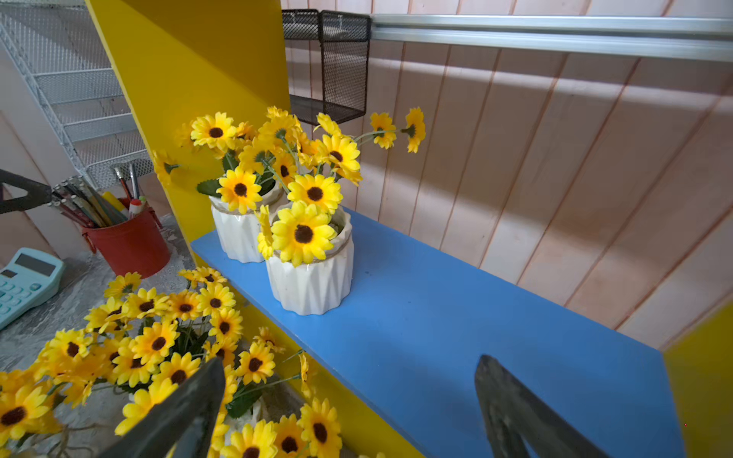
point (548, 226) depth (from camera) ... 0.401 m
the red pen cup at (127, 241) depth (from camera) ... 0.433 m
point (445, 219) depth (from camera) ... 0.504 m
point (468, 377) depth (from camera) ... 0.222 m
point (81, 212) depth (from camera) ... 0.384 m
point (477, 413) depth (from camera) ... 0.202 m
